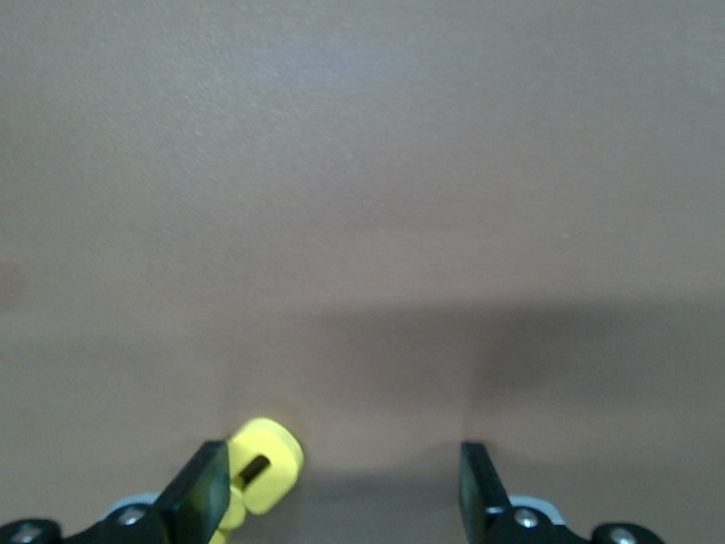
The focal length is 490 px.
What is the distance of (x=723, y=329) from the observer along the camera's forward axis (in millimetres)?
137

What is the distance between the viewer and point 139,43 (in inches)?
5.66

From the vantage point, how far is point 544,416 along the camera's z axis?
145 mm

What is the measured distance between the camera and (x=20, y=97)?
149 millimetres

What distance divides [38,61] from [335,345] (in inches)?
4.78

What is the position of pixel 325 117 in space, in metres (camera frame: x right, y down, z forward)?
(-0.011, -0.044, 0.141)

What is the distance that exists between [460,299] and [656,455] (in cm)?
7.7

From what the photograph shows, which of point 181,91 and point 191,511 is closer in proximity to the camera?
point 191,511

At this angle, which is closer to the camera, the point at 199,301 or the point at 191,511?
the point at 191,511

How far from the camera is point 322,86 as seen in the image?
0.460 feet

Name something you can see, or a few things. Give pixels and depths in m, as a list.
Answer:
- yellow letter [261,469]: 0.147 m

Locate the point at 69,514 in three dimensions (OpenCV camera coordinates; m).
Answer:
(-0.099, 0.083, 0.166)

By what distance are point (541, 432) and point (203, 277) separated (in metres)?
0.114

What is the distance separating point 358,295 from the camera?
0.481ft

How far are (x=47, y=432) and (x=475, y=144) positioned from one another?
0.542 ft

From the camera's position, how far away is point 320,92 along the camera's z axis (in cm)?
14.0

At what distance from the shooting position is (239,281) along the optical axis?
0.150 metres
